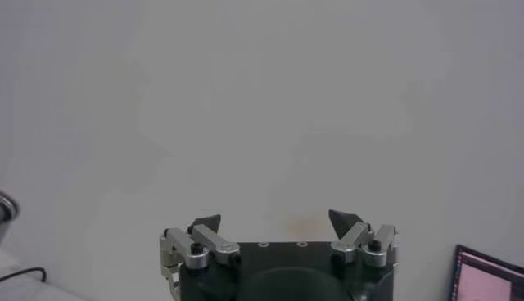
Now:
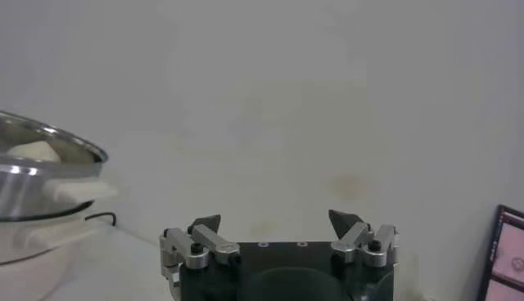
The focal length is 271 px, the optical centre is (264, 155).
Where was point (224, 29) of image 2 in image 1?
[173, 65]
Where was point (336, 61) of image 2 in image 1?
[288, 100]
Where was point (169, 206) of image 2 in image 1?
[110, 257]
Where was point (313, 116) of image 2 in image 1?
[267, 156]
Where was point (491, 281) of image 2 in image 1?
out of view
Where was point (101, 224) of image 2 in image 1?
[28, 281]
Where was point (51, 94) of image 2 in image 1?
out of view
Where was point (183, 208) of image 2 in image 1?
[127, 259]
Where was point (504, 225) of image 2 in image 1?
[463, 266]
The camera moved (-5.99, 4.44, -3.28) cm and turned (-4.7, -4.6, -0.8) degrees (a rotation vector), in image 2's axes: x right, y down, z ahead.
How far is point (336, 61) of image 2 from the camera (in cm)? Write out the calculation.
Match in image 1: (288, 100)
Lens distortion: small
With the camera's turn undone = (288, 100) rotated by (4.7, 4.6, 0.8) degrees = (312, 76)
Shift in x = 312 - 336 = -24 px
Pixels from centre = 312 - 264 = 48 px
Depth = (focal length × move right - pixels from centre × move ahead) / shift = (271 × (-5.99) - 48 × (-3.28)) / (-24) = (-1623.29 - (-157.44)) / (-24) = -1465.85 / (-24) = 61.1 cm
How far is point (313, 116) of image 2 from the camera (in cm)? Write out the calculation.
Match in image 1: (267, 156)
Lens distortion: small
With the camera's turn undone = (267, 156) rotated by (4.7, 4.6, 0.8) degrees = (289, 134)
Shift in x = 289 - 313 = -24 px
Pixels from centre = 289 - 264 = 25 px
Depth = (focal length × move right - pixels from centre × move ahead) / shift = (271 × (-5.99) - 25 × (-3.28)) / (-24) = (-1623.29 - (-82)) / (-24) = -1541.29 / (-24) = 64.2 cm
